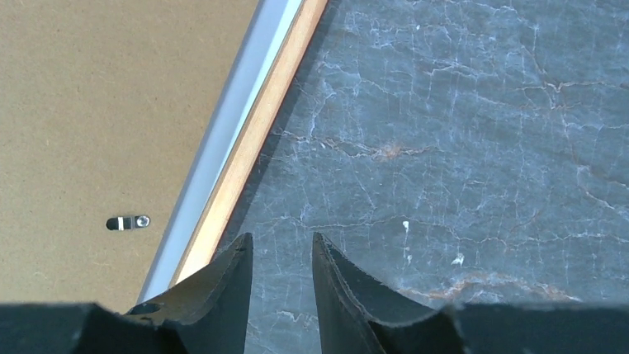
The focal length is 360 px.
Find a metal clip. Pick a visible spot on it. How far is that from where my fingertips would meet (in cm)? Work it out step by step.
Where the fingertips would meet: at (281, 240), depth ≈ 14.9 cm
Metal clip: at (128, 223), depth ≈ 20.8 cm
Forward = object depth - fingertip depth = 20.8 - 14.9 = 5.9 cm
Right of the fingertips ≈ -9.0 cm
Down from the fingertips ≈ -0.3 cm
Straight-line distance = sqrt(forward^2 + right^2 + down^2) = sqrt(5.9^2 + (-9.0)^2 + (-0.3)^2) = 10.8 cm
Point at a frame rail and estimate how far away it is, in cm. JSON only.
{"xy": [267, 123], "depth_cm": 24.3}
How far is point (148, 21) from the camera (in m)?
0.209
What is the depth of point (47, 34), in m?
0.193
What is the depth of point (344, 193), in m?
0.264
